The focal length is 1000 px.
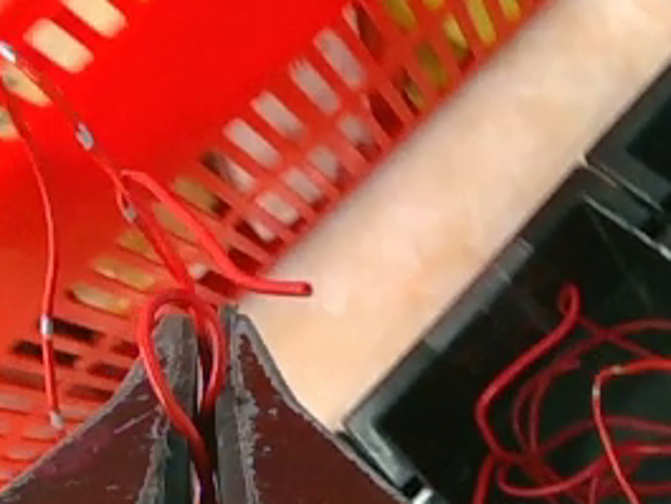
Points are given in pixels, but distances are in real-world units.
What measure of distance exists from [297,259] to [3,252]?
164 mm

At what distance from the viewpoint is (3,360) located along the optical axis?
0.385 meters

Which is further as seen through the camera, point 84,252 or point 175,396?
point 84,252

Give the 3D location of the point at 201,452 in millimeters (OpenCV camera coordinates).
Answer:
(-13, 19, 96)

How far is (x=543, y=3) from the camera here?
0.446m

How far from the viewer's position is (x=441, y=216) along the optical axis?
448 millimetres

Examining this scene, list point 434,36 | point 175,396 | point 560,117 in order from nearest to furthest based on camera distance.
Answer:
1. point 175,396
2. point 434,36
3. point 560,117

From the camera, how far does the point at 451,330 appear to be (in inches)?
13.33

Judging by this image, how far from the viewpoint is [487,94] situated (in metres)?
0.458

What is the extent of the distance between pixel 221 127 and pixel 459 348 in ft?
0.387

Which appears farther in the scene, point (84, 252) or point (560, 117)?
point (560, 117)

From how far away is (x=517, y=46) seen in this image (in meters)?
0.460

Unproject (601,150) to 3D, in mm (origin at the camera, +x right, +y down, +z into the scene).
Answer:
(87, -34, 337)

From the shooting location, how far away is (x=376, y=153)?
44.9 cm

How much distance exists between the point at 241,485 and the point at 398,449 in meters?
0.254

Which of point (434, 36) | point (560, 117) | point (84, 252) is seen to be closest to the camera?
point (84, 252)

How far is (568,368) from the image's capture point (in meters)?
0.394

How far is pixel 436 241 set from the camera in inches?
17.50

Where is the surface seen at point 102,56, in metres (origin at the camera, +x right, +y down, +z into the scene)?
(-0.073, -0.062, 0.305)

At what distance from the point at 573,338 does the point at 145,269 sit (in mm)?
171

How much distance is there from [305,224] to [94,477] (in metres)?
0.369

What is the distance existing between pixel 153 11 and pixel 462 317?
143 millimetres
